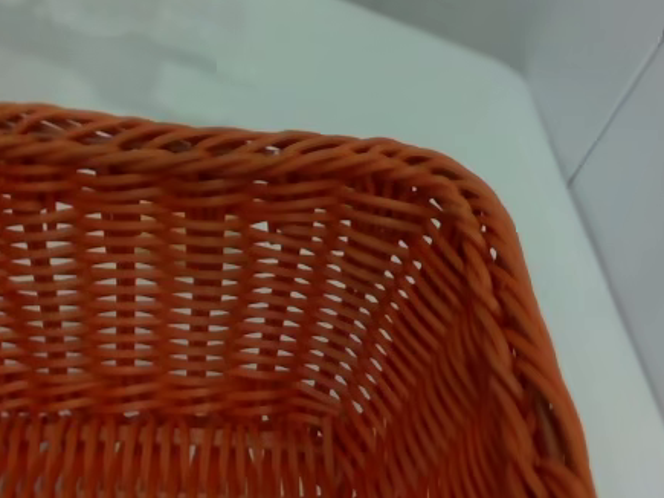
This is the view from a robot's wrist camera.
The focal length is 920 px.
For the point at (179, 135) versus the point at (55, 405), closer to the camera is the point at (179, 135).
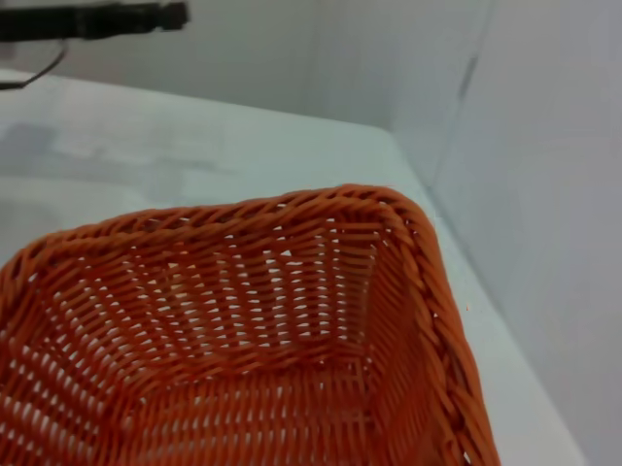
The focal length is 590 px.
For the point at (535, 309) versus the point at (450, 237), closer to the camera is the point at (535, 309).
